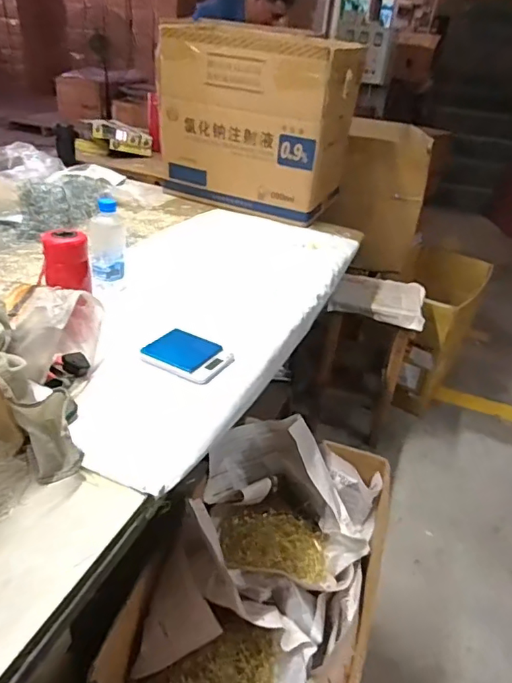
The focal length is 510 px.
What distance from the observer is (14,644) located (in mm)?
426

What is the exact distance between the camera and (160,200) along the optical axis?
166.7 centimetres

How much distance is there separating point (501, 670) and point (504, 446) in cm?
84.1

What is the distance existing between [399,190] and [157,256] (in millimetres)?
1004

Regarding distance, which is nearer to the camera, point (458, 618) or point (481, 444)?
point (458, 618)

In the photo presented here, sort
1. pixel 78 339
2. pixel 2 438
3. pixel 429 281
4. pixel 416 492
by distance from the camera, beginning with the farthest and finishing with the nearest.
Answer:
1. pixel 429 281
2. pixel 416 492
3. pixel 78 339
4. pixel 2 438

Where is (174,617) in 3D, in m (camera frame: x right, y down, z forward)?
(-0.126, 0.429, 0.793)

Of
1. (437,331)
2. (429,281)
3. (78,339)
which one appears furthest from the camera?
(429,281)

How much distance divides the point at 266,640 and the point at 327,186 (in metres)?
1.273

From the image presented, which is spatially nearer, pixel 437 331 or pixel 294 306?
pixel 294 306

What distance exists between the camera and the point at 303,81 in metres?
1.349

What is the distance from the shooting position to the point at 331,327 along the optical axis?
1623 millimetres

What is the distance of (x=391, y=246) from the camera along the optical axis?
196.3 centimetres

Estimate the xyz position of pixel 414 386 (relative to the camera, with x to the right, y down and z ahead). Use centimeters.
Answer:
(60.6, 17.1, 194.7)

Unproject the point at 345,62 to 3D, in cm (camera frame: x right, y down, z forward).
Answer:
(24.9, -77.3, 141.3)

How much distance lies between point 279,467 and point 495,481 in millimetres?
1036

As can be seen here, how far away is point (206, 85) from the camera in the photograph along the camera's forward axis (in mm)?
1486

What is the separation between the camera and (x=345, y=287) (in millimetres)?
1659

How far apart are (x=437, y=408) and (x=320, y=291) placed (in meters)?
1.121

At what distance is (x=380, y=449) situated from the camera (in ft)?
5.918

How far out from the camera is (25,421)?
570mm

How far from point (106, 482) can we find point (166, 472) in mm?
72

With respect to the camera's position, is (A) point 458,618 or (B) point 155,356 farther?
(A) point 458,618
